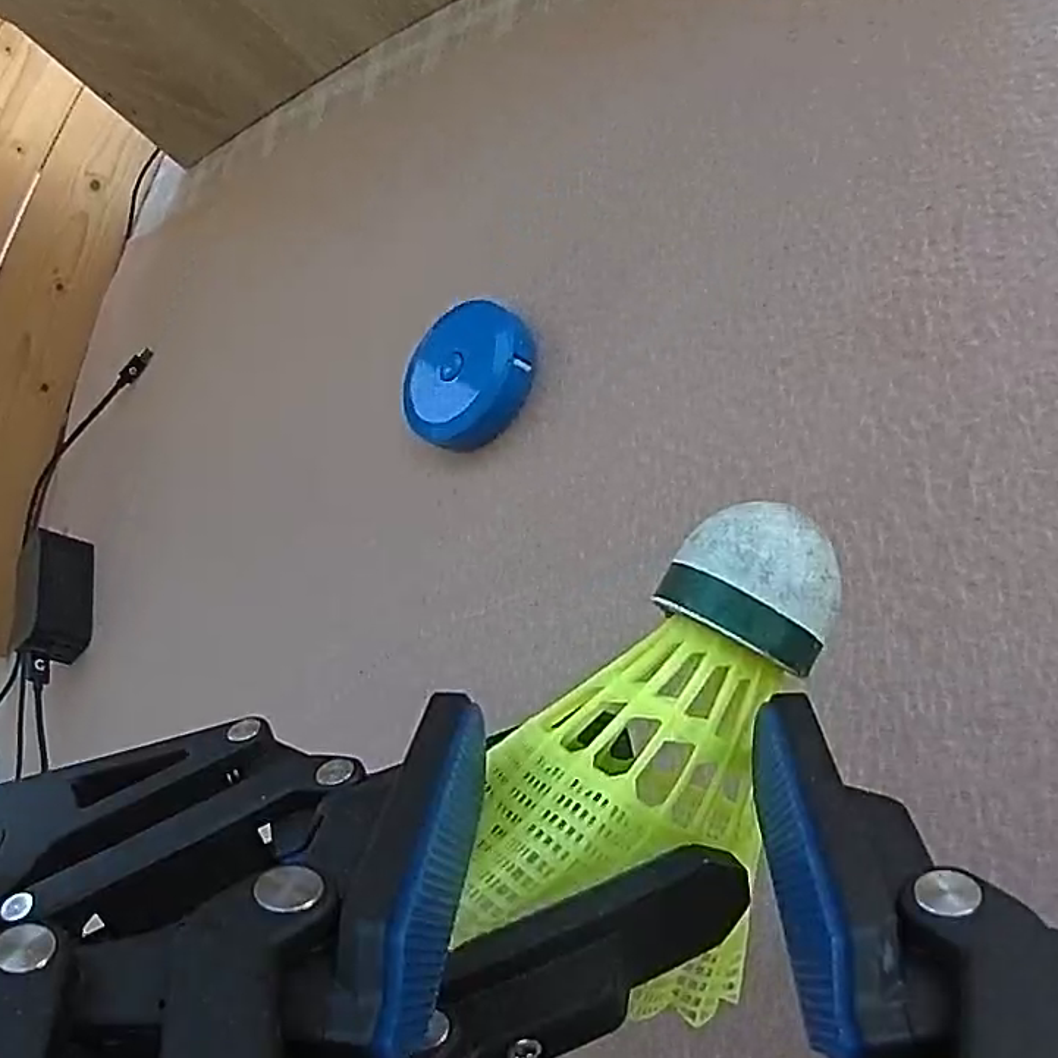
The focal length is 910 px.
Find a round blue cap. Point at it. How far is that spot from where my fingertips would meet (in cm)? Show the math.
Where the fingertips would meet: pixel (624, 737), depth ≈ 12.9 cm
Round blue cap: pixel (467, 371), depth ≈ 28.1 cm
Ahead = object depth − fingertip depth = 28.1 − 12.9 = 15.2 cm
Right of the fingertips ≈ -4.8 cm
Down from the fingertips ≈ -7.3 cm
Total distance = √(ahead² + right² + down²) = √(15.2² + (-4.8)² + (-7.3)²) = 17.5 cm
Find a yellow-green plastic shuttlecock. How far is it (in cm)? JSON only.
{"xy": [630, 768], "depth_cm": 11.4}
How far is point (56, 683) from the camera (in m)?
0.452
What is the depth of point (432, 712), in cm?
11.3
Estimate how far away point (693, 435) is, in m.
0.238
